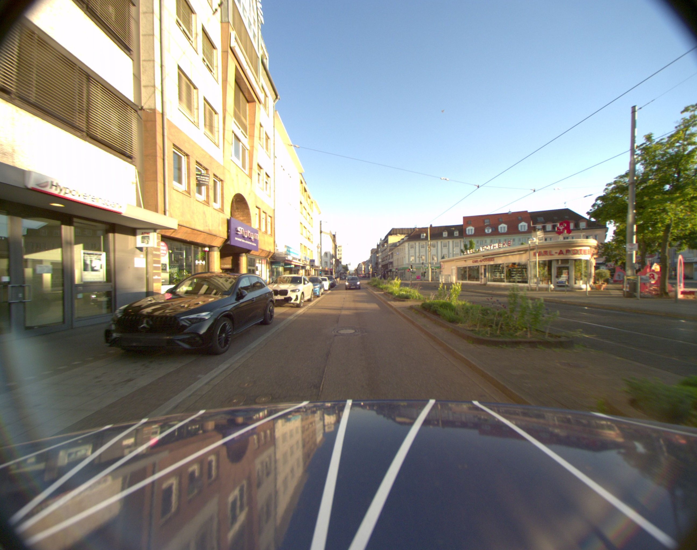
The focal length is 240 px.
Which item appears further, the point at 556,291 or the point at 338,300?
the point at 556,291

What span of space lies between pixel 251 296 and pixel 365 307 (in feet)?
22.9

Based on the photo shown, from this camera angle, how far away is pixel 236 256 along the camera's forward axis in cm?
1706

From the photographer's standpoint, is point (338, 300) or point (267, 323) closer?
point (267, 323)

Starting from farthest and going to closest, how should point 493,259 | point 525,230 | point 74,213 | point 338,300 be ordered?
1. point 525,230
2. point 493,259
3. point 338,300
4. point 74,213

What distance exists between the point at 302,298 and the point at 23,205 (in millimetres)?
8643

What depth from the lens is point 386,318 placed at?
9548mm

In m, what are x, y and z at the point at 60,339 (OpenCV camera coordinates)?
(-7.13, 1.51, 6.03)

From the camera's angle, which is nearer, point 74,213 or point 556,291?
point 74,213

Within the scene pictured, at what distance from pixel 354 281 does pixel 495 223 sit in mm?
53743

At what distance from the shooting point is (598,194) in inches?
592

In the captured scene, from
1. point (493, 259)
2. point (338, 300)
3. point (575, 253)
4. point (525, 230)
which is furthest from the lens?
point (525, 230)

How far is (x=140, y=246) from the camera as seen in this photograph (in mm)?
8111

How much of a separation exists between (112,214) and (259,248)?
12.3 metres

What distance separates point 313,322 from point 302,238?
2936 centimetres

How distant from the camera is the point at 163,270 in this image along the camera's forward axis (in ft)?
35.8

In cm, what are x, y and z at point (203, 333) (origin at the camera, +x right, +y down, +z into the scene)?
(-262, 100, 439)

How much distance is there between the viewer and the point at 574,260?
64.6 ft

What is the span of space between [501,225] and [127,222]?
7104cm

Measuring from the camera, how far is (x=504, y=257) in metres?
25.3

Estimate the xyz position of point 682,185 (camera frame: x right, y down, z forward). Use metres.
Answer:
(18.47, -5.10, 13.60)

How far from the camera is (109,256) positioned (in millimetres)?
7467

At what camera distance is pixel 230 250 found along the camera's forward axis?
16.8 m
